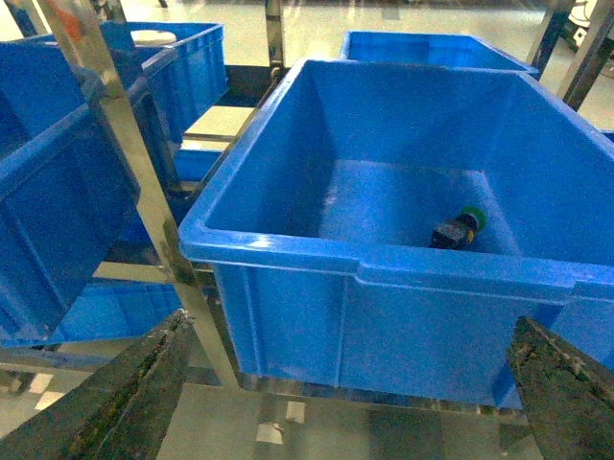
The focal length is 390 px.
How distant is the green-capped button at <460, 227> from point <397, 346>? Round it. -> About 25 cm.
the depth at the green-capped button at <460, 227>? Round it. -> About 49 cm from the camera.
Point <397, 346> is how far from the camera? Round it. -> Roughly 29 cm from the viewpoint.
